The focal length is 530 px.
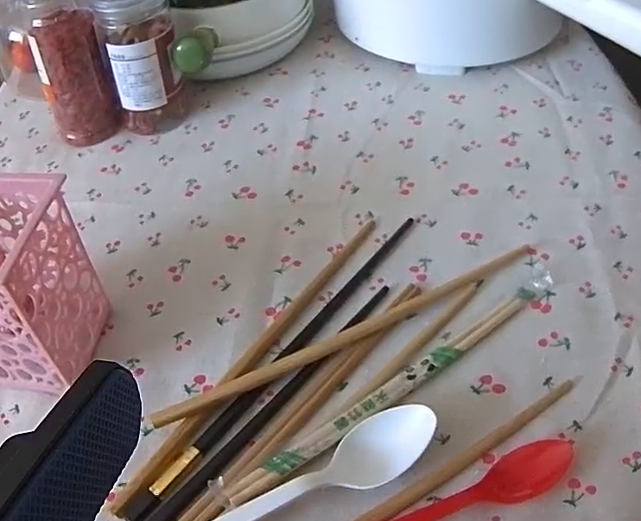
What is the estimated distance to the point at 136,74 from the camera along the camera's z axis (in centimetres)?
46.0

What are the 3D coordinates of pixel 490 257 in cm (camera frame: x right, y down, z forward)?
(10.3, -0.1, 38.3)

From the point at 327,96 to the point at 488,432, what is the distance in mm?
318

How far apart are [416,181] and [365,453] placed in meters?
0.211

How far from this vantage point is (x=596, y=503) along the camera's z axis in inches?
10.42

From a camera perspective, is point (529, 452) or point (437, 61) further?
point (437, 61)

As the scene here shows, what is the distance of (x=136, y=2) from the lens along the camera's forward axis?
1.390 feet

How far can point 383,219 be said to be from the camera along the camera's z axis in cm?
41.7

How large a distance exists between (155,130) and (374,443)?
12.78 inches

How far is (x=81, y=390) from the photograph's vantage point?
101 mm

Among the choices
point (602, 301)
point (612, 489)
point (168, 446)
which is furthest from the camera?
point (602, 301)

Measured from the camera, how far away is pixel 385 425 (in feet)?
0.984

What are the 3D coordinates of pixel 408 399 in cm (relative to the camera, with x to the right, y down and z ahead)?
(4.3, 7.2, 32.3)

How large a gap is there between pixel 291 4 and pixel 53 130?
23.7cm

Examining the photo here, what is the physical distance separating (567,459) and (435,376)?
0.275 ft

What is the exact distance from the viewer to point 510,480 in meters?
0.275

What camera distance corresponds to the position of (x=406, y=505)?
28.0 cm

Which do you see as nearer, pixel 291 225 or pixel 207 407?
pixel 207 407

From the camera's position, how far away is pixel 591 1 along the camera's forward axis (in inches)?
15.68

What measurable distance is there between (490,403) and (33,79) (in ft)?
1.712

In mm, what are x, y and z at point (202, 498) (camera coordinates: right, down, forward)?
(-59, 116, 292)

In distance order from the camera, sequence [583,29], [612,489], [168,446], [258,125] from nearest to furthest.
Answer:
[612,489] → [168,446] → [258,125] → [583,29]

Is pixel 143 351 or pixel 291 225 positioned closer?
pixel 143 351
